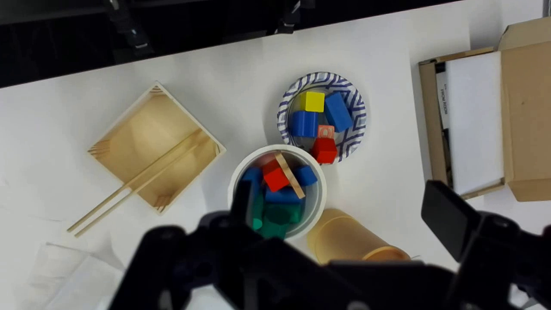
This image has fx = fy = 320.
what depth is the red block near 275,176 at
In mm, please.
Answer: 462 mm
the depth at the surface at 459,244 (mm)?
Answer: 129 mm
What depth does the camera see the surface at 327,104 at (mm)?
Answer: 505 mm
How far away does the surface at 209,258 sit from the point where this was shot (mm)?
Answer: 113 mm
